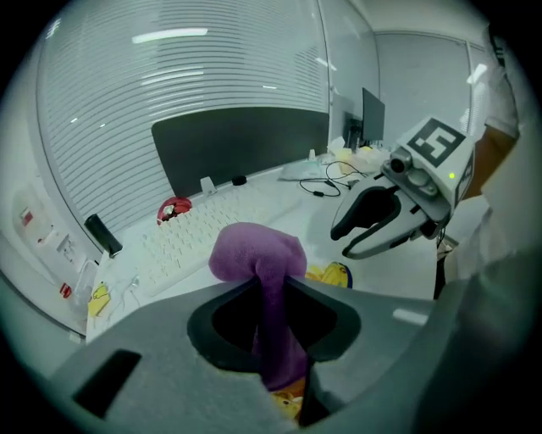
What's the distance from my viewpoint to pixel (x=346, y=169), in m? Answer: About 0.479 metres.
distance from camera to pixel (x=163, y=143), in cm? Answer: Pixel (x=163, y=143) sits about 25.3 centimetres away.
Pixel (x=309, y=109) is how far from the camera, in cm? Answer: 52.0 centimetres from the camera.
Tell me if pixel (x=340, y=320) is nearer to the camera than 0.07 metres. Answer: yes
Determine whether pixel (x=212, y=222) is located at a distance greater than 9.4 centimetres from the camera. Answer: yes
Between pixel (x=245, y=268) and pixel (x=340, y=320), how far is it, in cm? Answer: Straight line: 8.1 centimetres.
